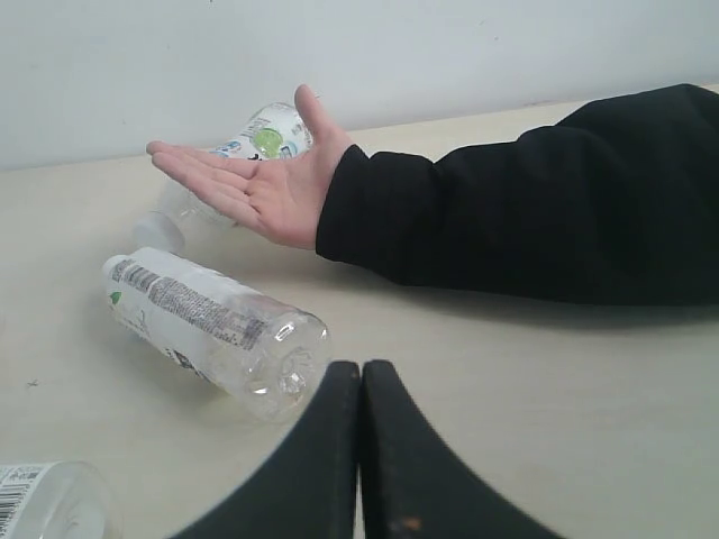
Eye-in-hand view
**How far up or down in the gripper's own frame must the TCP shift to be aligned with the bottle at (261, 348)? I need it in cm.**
Move 8.1 cm down.

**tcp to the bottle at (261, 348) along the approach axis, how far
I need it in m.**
Approximately 0.156 m.

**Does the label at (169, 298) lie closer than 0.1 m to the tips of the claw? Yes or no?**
No.

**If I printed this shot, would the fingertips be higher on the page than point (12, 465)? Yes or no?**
Yes.

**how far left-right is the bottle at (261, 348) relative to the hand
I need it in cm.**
Best guess: 4.9 cm left.

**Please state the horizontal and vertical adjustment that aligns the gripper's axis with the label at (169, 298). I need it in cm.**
It's 11.3 cm left and 7.6 cm down in the gripper's frame.

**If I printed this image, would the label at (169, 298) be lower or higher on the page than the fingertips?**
In the image, the label at (169, 298) appears higher than the fingertips.

